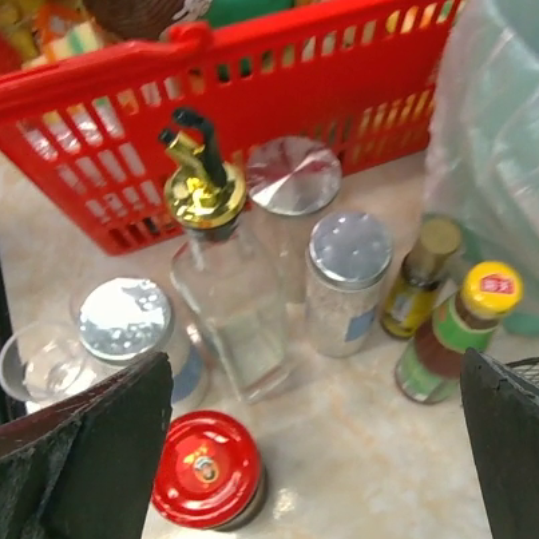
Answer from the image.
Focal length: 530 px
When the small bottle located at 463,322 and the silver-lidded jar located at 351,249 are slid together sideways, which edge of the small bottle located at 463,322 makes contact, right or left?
left

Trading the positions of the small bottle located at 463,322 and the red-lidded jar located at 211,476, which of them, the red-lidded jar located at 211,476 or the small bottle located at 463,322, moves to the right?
the red-lidded jar

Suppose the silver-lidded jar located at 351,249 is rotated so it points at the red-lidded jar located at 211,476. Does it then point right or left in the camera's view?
left

